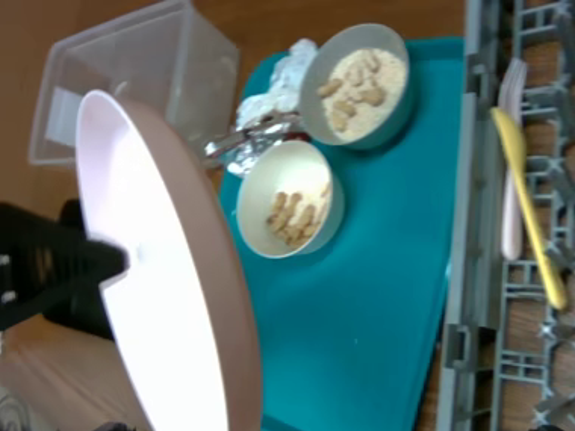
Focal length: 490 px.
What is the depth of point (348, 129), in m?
0.502
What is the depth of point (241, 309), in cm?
16.9
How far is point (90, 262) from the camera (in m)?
0.280
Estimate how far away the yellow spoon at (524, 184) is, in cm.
35.6
